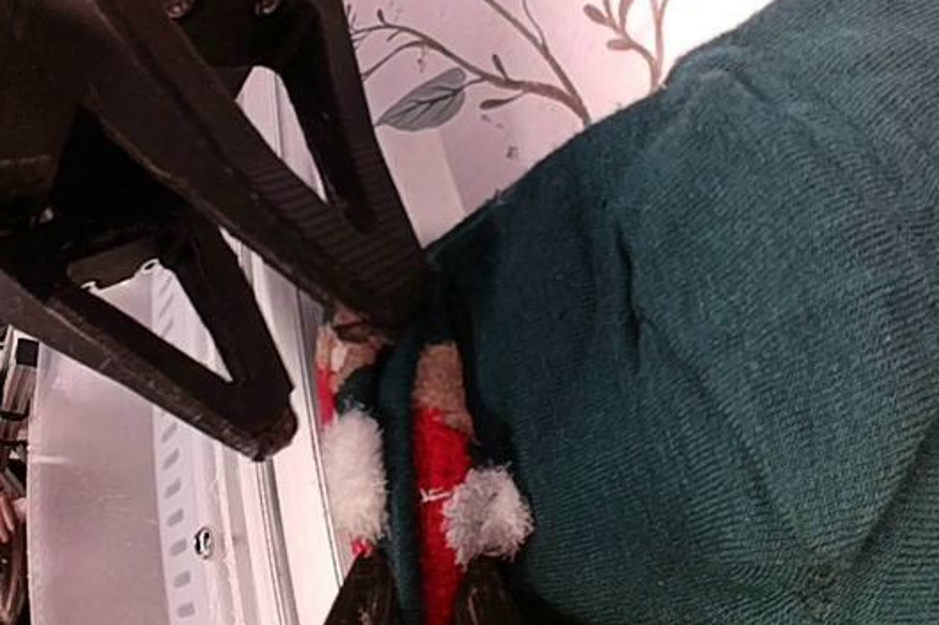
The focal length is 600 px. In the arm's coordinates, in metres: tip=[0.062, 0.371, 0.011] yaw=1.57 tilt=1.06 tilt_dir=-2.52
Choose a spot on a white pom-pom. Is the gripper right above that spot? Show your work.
White pom-pom: at (353, 436)
Where the gripper would land: (462, 565)
Offset right in the image ≈ 0.005 m, ignoring height (the point only appears left of the landing spot because of the viewpoint)
Offset up in the image ≈ 0.023 m
Image right, in the arm's axes = (cos(yaw), sin(yaw)) = (cos(1.57), sin(1.57)) = (0.001, 1.000)
Image up, in the arm's axes = (-sin(yaw), cos(yaw)) = (-1.000, 0.001)
Move = offset right × image right + offset up × image up = 0.005 × (0.001, 1.000) + 0.023 × (-1.000, 0.001) = (-0.023, 0.005) m
Goal = tip + move = (0.062, 0.371) + (-0.023, 0.005) = (0.039, 0.376) m
Distance to move = √((-0.023)² + 0.005²) = 0.024 m
Lined up (within 0.02 m)? 0.024 ≥ 0.02, so no
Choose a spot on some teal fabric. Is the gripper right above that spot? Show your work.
Teal fabric: at (716, 312)
Where the gripper would land: (462, 565)
Offset right in the image ≈ 0.055 m
Offset up in the image ≈ 0.033 m
Image right, in the arm's axes = (cos(yaw), sin(yaw)) = (cos(1.57), sin(1.57)) = (0.001, 1.000)
Image up, in the arm's axes = (-sin(yaw), cos(yaw)) = (-1.000, 0.001)
Move = offset right × image right + offset up × image up = 0.055 × (0.001, 1.000) + 0.033 × (-1.000, 0.001) = (-0.033, 0.055) m
Goal = tip + move = (0.062, 0.371) + (-0.033, 0.055) = (0.029, 0.426) m
Distance to move = √((-0.033)² + 0.055²) = 0.064 m
Lined up (within 0.02 m)? 0.064 ≥ 0.02, so no
